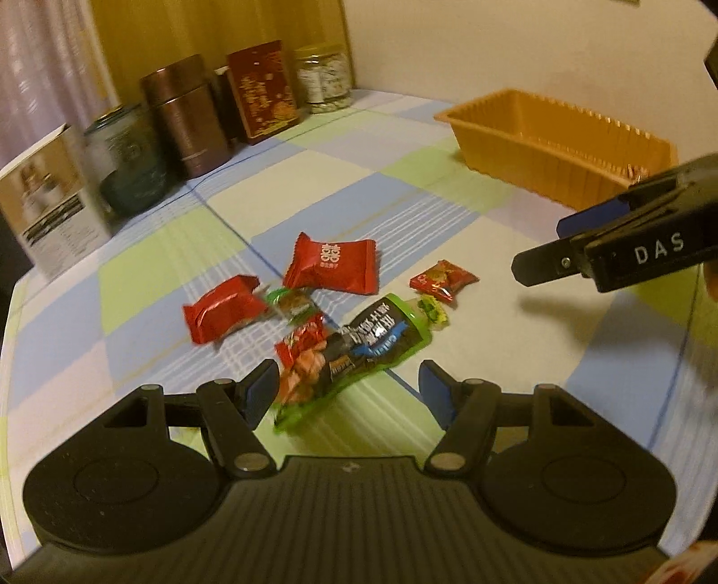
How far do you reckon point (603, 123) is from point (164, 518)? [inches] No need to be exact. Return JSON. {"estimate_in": 21}
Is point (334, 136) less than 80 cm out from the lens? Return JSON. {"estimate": true}
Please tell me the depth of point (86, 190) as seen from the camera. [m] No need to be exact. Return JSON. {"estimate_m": 0.34}
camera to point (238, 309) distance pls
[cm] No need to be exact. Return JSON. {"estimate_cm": 23}
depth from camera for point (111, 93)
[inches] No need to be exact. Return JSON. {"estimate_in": 15}
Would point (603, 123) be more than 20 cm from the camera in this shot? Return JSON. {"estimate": true}
